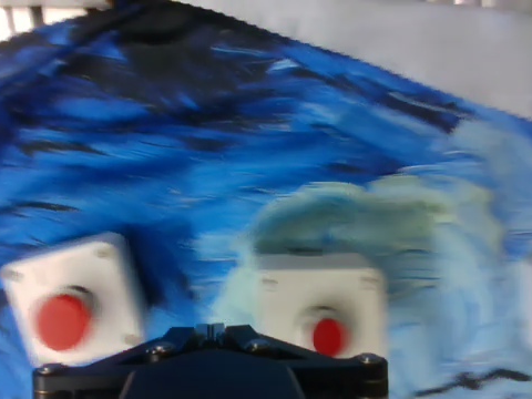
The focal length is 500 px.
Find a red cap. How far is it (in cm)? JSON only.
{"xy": [64, 315], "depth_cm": 29.3}
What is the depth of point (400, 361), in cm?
38.8
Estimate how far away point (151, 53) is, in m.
0.367
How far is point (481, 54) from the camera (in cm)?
35.7
